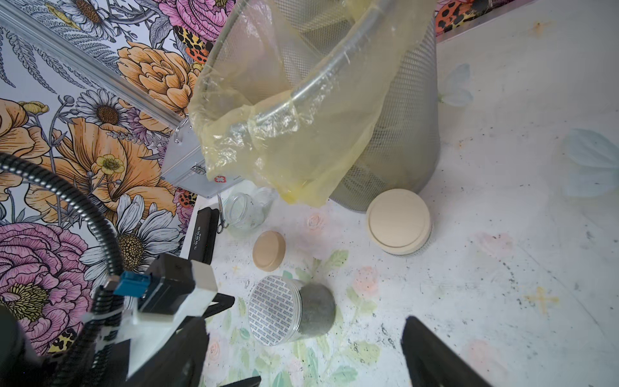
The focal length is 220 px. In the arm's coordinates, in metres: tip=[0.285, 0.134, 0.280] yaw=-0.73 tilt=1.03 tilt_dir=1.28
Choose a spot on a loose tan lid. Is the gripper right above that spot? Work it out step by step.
Loose tan lid: at (268, 250)
Where the gripper would land: (420, 315)
Offset right in the picture ≈ -0.275 m
Offset up in the picture ≈ 0.114 m
Picture right, in the arm's axes = (cos(yaw), sin(yaw)) = (cos(-0.73), sin(-0.73)) = (0.745, -0.667)
Picture up, in the arm's axes = (-sin(yaw), cos(yaw)) = (0.667, 0.745)
Move = offset right × picture right + offset up × picture up = -0.275 × (0.745, -0.667) + 0.114 × (0.667, 0.745) = (-0.129, 0.268) m
Goal = tip + move = (0.285, 0.134) + (-0.129, 0.268) = (0.156, 0.402) m
Distance to move = √((-0.129)² + 0.268²) = 0.297 m
Lined up (within 0.02 m)? 0.297 ≥ 0.02, so no
